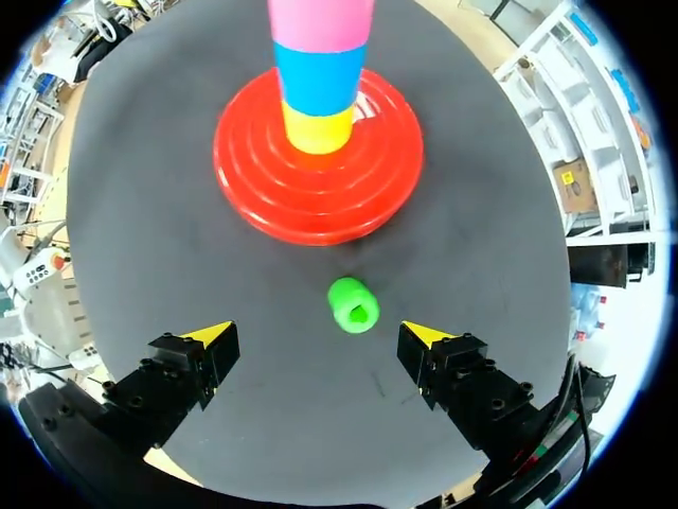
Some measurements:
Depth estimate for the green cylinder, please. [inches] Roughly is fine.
4
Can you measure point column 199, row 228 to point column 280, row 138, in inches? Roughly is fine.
4
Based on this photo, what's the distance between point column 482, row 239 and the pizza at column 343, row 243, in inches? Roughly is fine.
not in frame
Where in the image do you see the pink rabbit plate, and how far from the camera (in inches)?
not in this picture
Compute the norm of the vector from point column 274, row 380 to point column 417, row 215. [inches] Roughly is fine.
7
